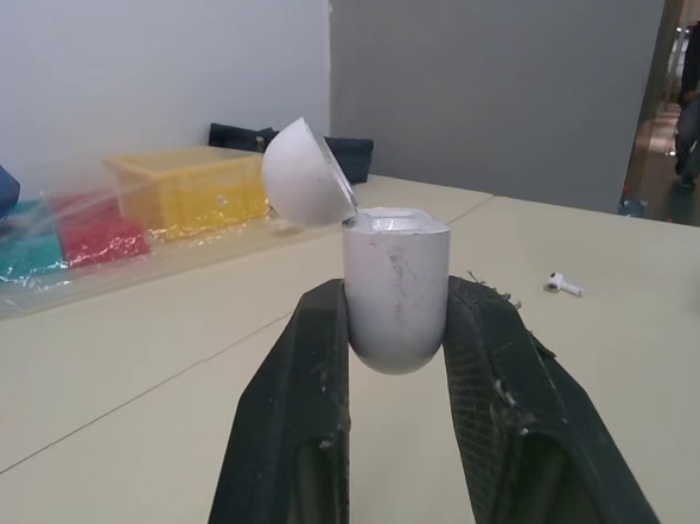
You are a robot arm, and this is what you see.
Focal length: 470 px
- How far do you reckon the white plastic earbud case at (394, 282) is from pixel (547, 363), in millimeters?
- 28mm
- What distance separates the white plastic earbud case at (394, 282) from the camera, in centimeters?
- The depth is 8.2cm.
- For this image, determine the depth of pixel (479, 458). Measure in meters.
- I'd say 0.068m.
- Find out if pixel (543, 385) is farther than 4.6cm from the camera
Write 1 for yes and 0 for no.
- 1
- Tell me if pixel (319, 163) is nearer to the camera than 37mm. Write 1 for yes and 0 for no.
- 0
